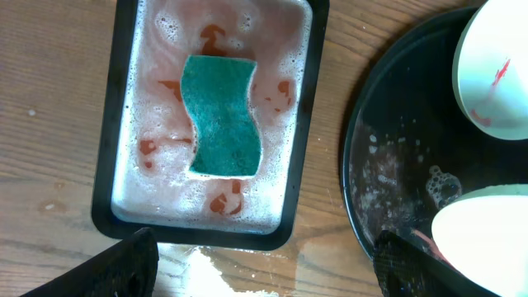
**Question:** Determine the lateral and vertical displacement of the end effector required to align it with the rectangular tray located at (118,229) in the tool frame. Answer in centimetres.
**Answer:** 13.9 cm left, 10.7 cm down

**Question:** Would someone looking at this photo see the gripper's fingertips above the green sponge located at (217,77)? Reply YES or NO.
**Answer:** NO

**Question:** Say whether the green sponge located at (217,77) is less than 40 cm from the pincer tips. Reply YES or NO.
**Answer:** YES

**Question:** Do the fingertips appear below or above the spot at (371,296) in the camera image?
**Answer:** above

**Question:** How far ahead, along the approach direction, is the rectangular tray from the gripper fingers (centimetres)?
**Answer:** 12.0 cm

